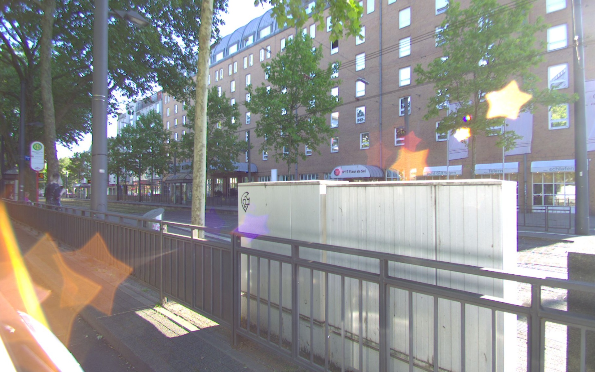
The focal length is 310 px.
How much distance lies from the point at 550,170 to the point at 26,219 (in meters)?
29.6

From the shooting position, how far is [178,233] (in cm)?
1029

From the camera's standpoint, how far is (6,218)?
56.0 ft

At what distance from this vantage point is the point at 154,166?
39.3 meters

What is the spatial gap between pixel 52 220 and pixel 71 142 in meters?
40.2

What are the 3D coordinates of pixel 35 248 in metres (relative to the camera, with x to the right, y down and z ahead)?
(-6.29, 1.50, 7.55)

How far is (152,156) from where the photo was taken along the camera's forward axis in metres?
39.3

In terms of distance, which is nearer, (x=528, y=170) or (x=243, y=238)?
(x=243, y=238)

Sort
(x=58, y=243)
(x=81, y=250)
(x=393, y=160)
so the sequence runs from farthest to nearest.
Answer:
1. (x=393, y=160)
2. (x=58, y=243)
3. (x=81, y=250)

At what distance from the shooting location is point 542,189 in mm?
27230

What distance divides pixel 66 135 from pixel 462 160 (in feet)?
156

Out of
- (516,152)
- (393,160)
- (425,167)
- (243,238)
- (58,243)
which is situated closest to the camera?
(58,243)

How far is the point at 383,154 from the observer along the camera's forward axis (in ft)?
101

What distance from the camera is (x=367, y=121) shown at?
32.1m

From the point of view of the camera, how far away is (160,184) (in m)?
66.1

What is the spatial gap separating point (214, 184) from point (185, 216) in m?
31.3

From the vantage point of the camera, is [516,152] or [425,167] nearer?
[516,152]

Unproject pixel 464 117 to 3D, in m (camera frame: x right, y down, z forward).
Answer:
(6.92, -2.63, 12.48)

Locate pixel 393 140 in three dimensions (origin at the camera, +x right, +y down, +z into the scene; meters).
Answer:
(9.79, -4.18, 30.10)

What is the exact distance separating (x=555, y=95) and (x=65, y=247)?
16128mm

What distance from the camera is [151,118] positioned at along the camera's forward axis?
3922cm

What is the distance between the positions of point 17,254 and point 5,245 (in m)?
2.43
